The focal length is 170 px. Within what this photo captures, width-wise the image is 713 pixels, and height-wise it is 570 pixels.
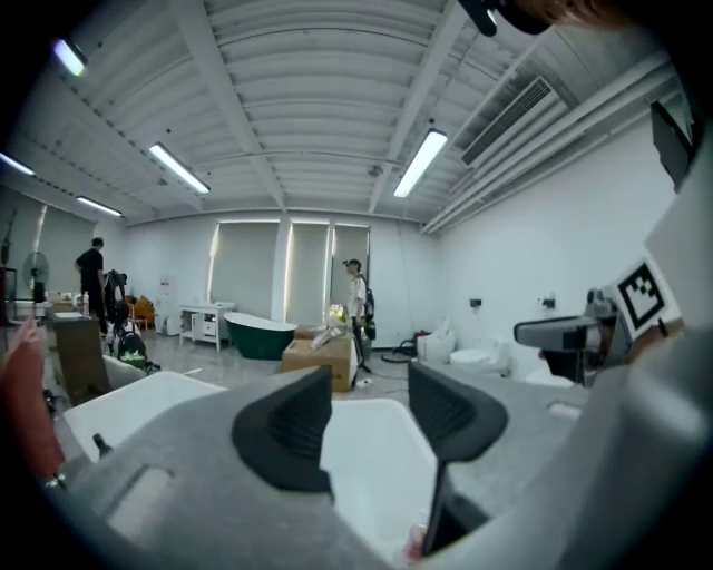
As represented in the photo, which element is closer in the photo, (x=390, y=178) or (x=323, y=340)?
(x=323, y=340)

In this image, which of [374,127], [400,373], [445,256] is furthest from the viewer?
[445,256]

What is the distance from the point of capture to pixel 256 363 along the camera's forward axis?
2159mm

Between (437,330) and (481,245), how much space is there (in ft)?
5.37

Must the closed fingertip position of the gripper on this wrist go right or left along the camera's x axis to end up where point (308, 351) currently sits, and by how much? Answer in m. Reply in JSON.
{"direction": "left", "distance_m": 0.628}

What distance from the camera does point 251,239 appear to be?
3.04 m

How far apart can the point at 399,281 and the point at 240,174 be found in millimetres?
3435

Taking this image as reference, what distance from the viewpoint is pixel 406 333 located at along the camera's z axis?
10.766 ft

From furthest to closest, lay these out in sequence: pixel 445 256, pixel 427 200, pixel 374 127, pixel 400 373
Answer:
1. pixel 445 256
2. pixel 427 200
3. pixel 400 373
4. pixel 374 127

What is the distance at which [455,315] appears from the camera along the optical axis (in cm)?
296.0

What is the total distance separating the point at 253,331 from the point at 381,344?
2.30 metres

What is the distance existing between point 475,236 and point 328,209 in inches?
105.21

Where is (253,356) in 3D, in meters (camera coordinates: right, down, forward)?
(-1.749, 1.231, 2.281)

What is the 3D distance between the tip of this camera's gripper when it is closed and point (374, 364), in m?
2.76

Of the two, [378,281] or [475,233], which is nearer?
[475,233]

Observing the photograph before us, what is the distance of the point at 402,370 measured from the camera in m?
2.33

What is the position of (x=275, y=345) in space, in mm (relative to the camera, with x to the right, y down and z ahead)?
(-1338, 1011, 2323)

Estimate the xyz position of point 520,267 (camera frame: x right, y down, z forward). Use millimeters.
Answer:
(1968, -151, 1657)

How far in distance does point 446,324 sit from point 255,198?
422.9cm

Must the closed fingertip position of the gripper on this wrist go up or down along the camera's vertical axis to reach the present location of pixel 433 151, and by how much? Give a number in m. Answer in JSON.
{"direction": "up", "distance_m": 1.354}

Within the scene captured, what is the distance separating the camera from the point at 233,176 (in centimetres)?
206.3

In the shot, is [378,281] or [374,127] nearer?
[374,127]

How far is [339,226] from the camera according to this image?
341.8cm

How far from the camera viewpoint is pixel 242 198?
8.961ft

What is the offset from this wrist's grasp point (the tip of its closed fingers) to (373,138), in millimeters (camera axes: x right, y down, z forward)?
(115, -1718, 1534)

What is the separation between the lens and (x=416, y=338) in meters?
3.03

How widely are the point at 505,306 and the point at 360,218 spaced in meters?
3.00
